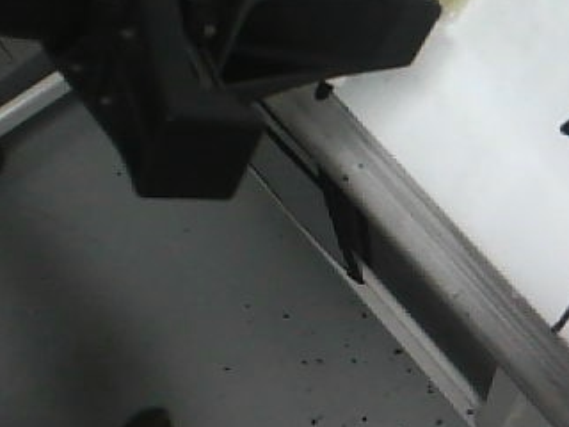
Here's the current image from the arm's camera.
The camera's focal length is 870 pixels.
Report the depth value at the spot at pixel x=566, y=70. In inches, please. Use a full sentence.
Seen from the camera, the spot at pixel x=566, y=70 lies at a depth of 9.1 in.
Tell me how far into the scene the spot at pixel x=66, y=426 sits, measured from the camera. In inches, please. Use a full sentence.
The camera is separated from the spot at pixel x=66, y=426 by 47.0 in.
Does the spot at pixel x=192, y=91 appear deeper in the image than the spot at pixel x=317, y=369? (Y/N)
N
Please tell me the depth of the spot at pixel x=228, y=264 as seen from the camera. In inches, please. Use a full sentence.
The spot at pixel x=228, y=264 has a depth from the camera of 49.3 in.
